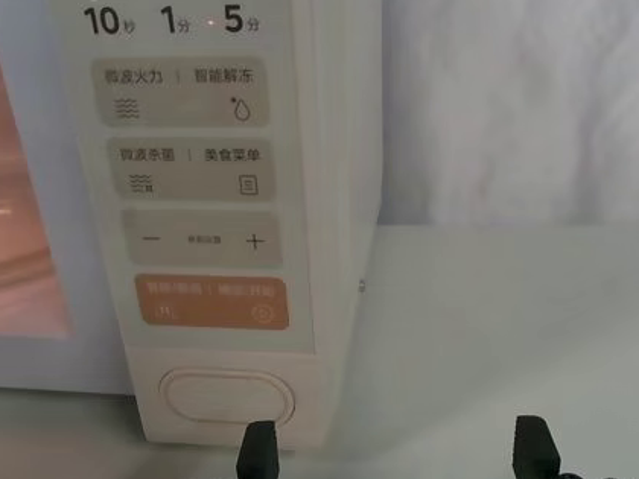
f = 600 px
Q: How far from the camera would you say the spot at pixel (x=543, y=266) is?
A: approx. 41.7 cm
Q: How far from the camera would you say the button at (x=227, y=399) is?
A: approx. 24.8 cm
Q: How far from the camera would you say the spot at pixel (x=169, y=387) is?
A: approx. 25.0 cm
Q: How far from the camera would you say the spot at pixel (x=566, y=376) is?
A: approx. 31.1 cm
